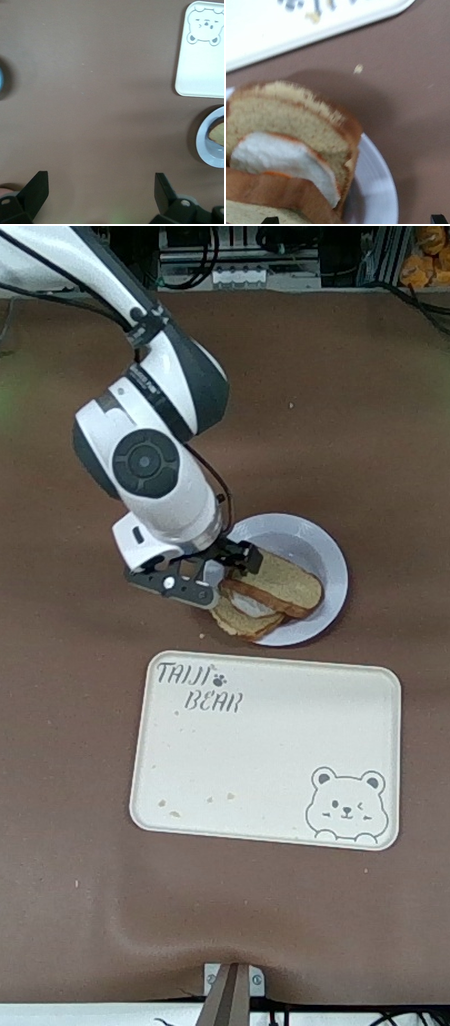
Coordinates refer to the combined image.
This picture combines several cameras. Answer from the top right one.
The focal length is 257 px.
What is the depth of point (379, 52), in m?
0.21
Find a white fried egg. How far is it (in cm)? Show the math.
Pixel: (282, 155)
Endpoints: (238, 144), (336, 182)
Apparent size = √((336 - 238)² + (182 - 144)²) = 105 px
Actual size ≈ 7.6 cm
Distance from the camera = focal length · actual size / apparent size = 257 · 7.6 / 105 = 18.6 cm
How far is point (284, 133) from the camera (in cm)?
17.6
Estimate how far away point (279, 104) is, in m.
0.17
